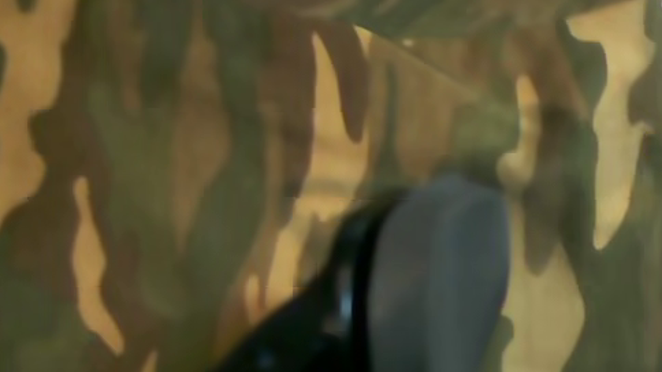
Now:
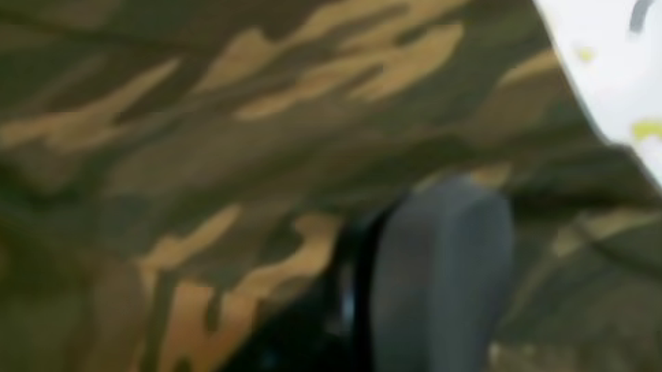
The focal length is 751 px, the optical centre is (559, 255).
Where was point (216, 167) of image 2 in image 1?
out of view
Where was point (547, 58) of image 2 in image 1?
out of view
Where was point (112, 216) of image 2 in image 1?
out of view
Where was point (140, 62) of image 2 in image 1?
out of view
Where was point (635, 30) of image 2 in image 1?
out of view
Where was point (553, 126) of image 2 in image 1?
out of view
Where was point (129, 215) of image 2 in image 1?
out of view
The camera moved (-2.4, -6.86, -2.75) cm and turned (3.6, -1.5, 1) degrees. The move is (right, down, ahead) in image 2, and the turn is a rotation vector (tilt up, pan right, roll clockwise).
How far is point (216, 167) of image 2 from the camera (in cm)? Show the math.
In image 1: out of view, so can't triangulate
Depth by eye ≈ 21.6 cm
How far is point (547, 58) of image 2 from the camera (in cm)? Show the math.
In image 1: out of view, so can't triangulate
Depth by eye ≈ 22.0 cm
